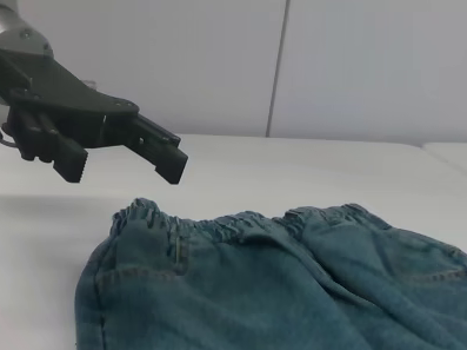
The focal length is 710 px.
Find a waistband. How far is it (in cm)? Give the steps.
Position in the image: (229, 228)
Edge pixels: (113, 219), (390, 225)
Apparent size = √((390 - 113)² + (225 - 219)²) = 277 px
True size ≈ 23.9 cm
Distance from the camera = focal length · true size / apparent size = 710 · 23.9 / 277 = 61.3 cm
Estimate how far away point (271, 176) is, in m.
0.80
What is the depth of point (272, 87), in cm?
92.9
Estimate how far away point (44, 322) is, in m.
0.47
